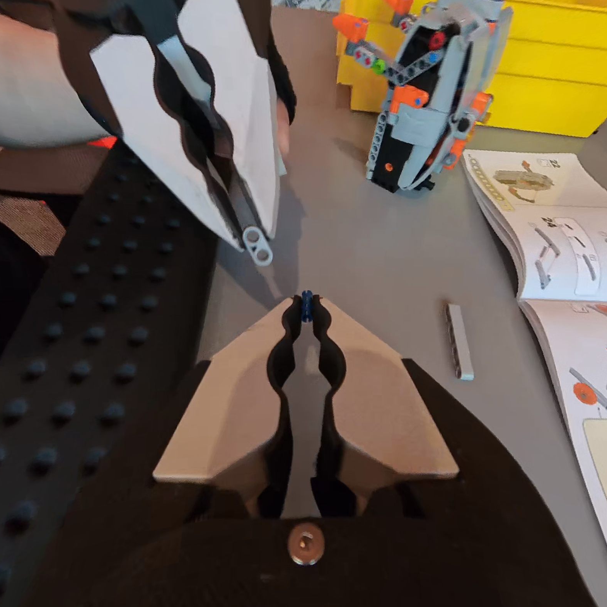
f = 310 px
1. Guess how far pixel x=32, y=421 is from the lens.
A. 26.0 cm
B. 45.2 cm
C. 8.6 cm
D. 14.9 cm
D.
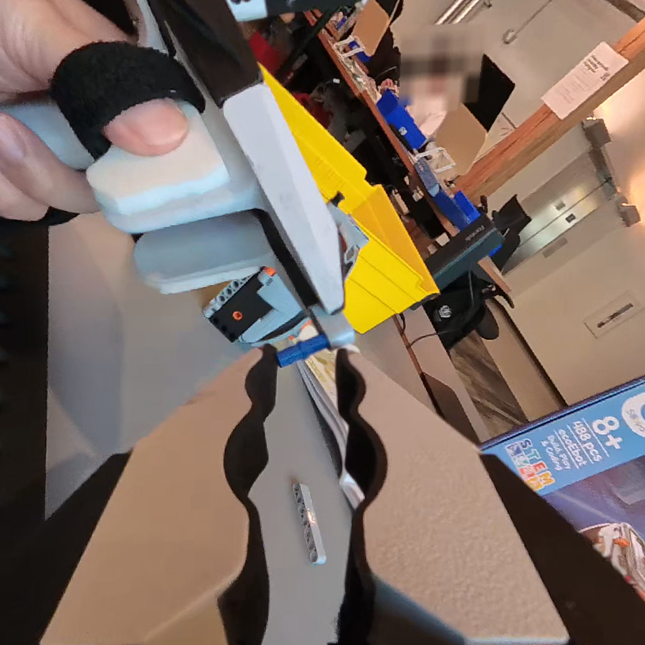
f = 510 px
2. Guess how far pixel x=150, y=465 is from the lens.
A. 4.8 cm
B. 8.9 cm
B.
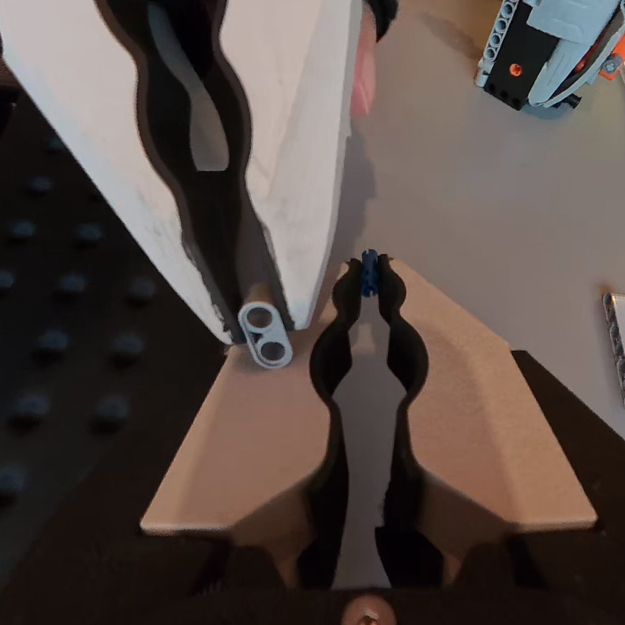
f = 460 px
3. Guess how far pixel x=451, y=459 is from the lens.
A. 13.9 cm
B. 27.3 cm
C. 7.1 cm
C.
